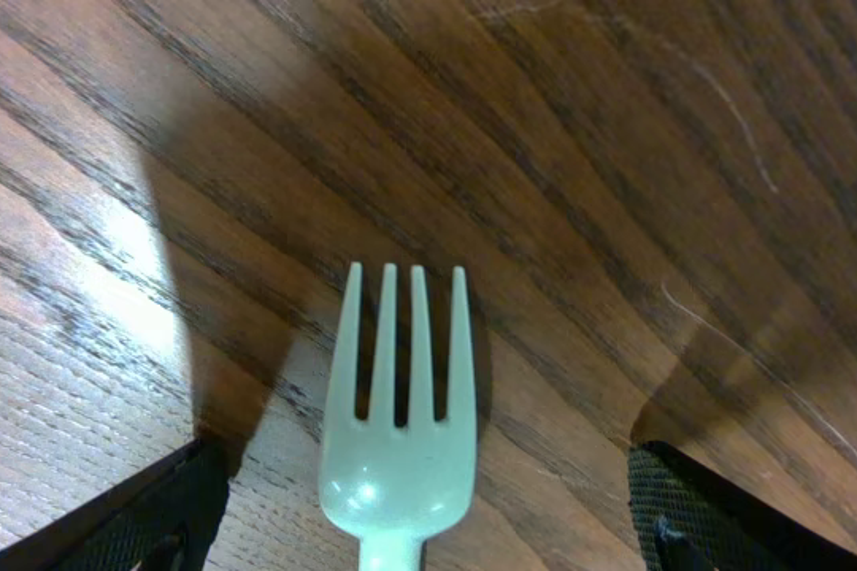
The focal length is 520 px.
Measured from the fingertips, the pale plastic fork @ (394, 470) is 0.010 m away.
